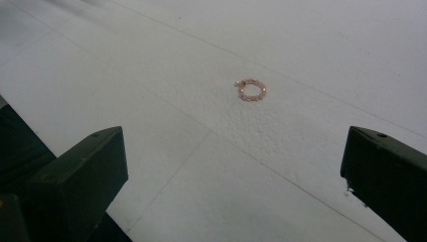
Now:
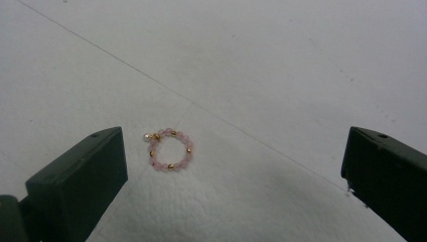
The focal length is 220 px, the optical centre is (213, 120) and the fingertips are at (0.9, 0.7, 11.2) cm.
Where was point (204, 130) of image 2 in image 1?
[272, 80]
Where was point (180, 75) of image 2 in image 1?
[254, 53]
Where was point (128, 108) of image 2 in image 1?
[223, 70]
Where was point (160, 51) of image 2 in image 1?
[241, 41]
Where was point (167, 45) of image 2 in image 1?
[245, 38]
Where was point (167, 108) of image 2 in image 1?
[248, 69]
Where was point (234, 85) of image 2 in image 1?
[289, 57]
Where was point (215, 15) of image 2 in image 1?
[274, 21]
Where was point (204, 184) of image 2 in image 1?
[273, 107]
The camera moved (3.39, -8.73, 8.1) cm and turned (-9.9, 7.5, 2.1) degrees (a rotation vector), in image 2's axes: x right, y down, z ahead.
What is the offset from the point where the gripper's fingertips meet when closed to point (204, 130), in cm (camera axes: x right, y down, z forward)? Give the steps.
Same point in image 1: (272, 80)
Lens distortion: small
Corrected for the turn = (272, 80) rotated by (9.9, -7.5, -2.1) degrees = (242, 39)
Parallax in y = 39 - 130 = -91 px
Pixels from centre = 39 - 120 = -81 px
Depth = (focal length * move down - pixels from centre * move ahead) / parallax = (220 * (-8.73) - (-81) * 8.1) / (-91) = (-1920.6 - (-656.1)) / (-91) = -1264.5 / (-91) = 13.9 cm
Right of the camera = (x - centre x) * depth / focal length = (204 - 213) * 13.9 / 220 = -0.6 cm
Down from the camera = (y - centre y) * depth / focal length = (130 - 120) * 13.9 / 220 = 0.6 cm
From the fingertips = (right, down, depth) - fingertips = (-0.6, 0.6, 13.9) - (0.9, 0.7, 11.2) = (-1.5, -0.1, 2.7) cm
Between the fingers? no
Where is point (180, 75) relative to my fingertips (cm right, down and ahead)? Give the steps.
Same point in image 1: (254, 53)
Lens distortion: small
Corrected for the turn = (254, 53) rotated by (9.9, -7.5, -2.1) degrees = (223, 9)
Parallax in y = 9 - 75 = -66 px
Pixels from centre = 9 - 120 = -111 px
Depth = (focal length * move down - pixels from centre * move ahead) / parallax = (220 * (-8.73) - (-111) * 8.1) / (-66) = (-1920.6 - (-899.1)) / (-66) = -1021.5 / (-66) = 15.5 cm
Right of the camera = (x - centre x) * depth / focal length = (180 - 213) * 15.5 / 220 = -2.3 cm
Down from the camera = (y - centre y) * depth / focal length = (75 - 120) * 15.5 / 220 = -3.2 cm
From the fingertips = (right, down, depth) - fingertips = (-2.3, -3.2, 15.5) - (0.9, 0.7, 11.2) = (-3.2, -3.9, 4.3) cm
Between the fingers? no
